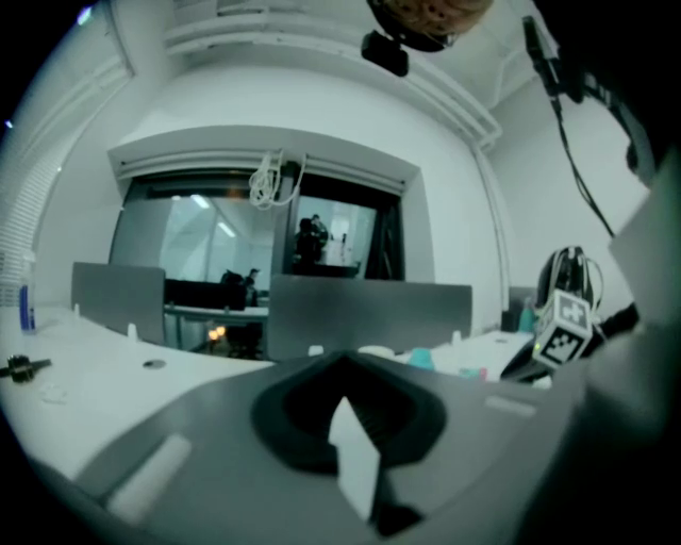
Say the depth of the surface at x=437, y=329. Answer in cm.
Maybe 51.9 centimeters.
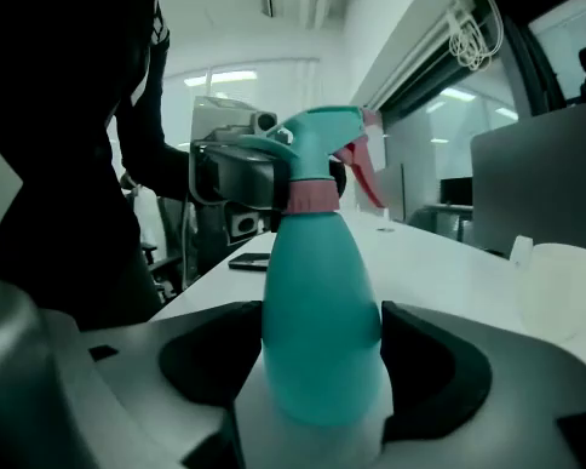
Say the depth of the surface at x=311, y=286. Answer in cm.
Maybe 7.4 centimeters.
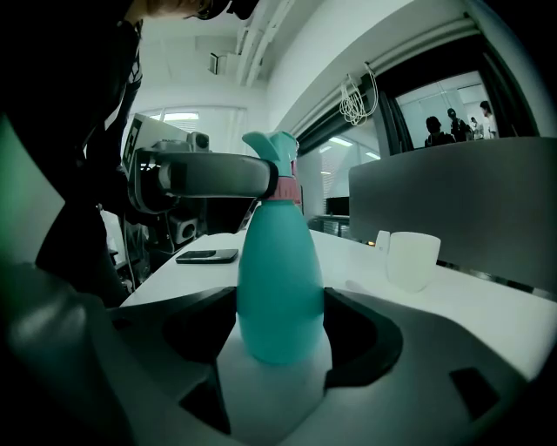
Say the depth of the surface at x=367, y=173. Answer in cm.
Maybe 32.6 centimeters.
